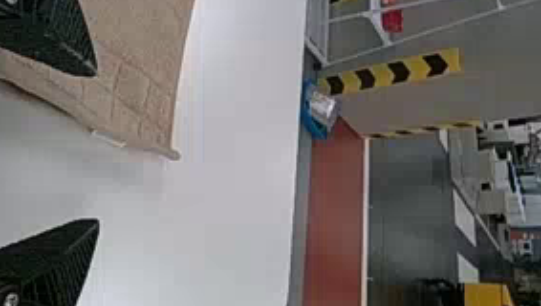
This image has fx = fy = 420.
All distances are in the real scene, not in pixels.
range point <457, 138> to point <111, 148>: 6.84 metres.
depth reading for point <457, 138>: 6.46 metres.
sensor-to-point <444, 81> distance: 2.31 metres.
camera depth of point <413, 211>: 4.32 metres.
measured distance point <519, 253> to point <444, 81>: 12.49 metres.
point <228, 10> z distance from camera: 0.45 metres.
range point <413, 211> to point <228, 10>: 4.22 metres.
distance from camera to point <519, 253>: 12.55 metres.
